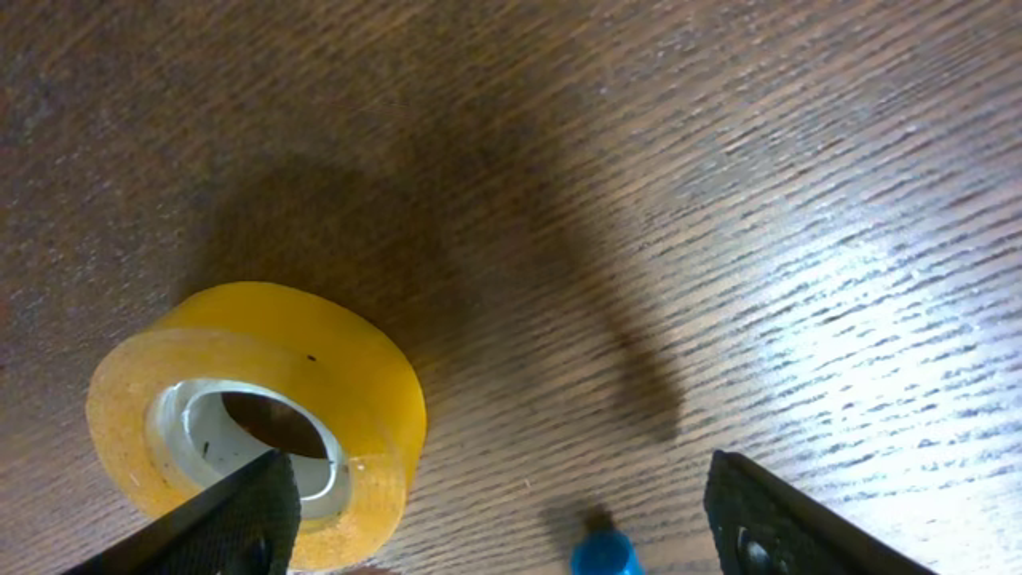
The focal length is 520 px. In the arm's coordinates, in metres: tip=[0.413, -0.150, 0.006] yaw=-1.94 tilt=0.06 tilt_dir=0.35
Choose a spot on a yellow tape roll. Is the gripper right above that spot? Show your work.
Yellow tape roll: pixel (257, 337)
Where the gripper would land: (508, 430)
Offset right in the image ≈ -0.038 m
Offset up in the image ≈ 0.030 m
Image right, in the arm's axes = (cos(yaw), sin(yaw)) = (cos(-1.94), sin(-1.94)) = (-0.361, -0.933)
Image up, in the arm's axes = (-sin(yaw), cos(yaw)) = (0.933, -0.361)
Move = offset right · image right + offset up · image up = -0.038 · (-0.361, -0.933) + 0.030 · (0.933, -0.361) = (0.042, 0.025) m
Goal = tip + move = (0.413, -0.150) + (0.042, 0.025) = (0.455, -0.125) m
Length of the move = √(0.042² + 0.025²) = 0.049 m
Lined up (within 0.02 m)? 0.049 ≥ 0.02, so no
